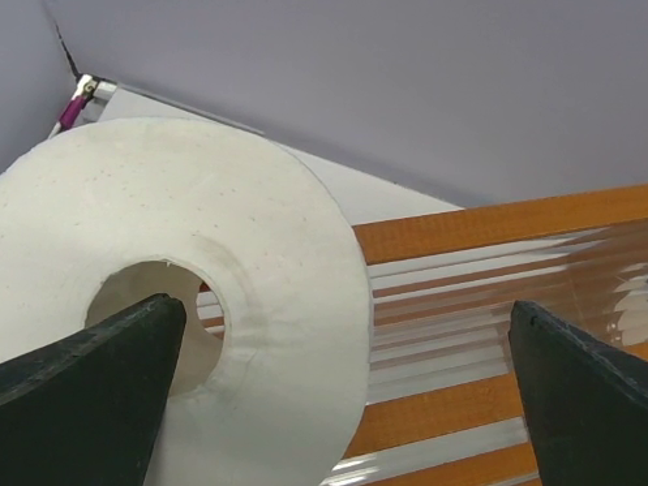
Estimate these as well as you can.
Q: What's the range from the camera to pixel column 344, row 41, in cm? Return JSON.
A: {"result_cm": 46.3}
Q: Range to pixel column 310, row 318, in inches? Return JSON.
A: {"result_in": 5.6}
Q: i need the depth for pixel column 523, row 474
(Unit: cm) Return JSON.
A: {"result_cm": 37.7}
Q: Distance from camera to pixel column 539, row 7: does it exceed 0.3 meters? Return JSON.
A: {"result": true}
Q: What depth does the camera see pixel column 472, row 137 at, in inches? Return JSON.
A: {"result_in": 20.5}
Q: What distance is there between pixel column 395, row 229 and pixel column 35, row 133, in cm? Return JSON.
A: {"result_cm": 49.1}
